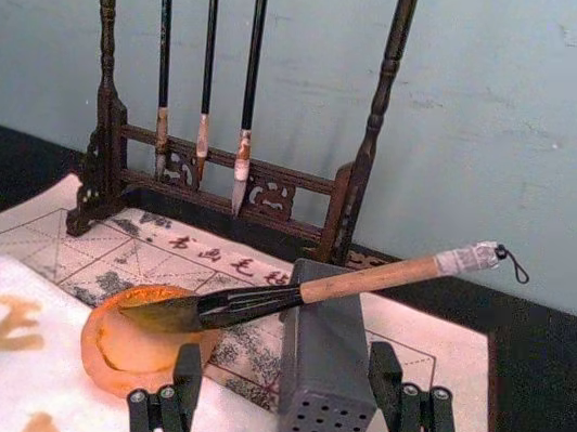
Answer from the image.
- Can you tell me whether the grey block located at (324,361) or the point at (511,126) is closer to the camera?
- The grey block located at (324,361).
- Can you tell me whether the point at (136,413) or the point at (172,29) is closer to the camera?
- The point at (136,413).
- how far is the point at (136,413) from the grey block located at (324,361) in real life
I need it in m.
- 0.125 m.
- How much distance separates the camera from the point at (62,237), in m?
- 0.407 m.
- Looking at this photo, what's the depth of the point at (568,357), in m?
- 0.370 m.
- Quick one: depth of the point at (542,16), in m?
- 0.359 m.
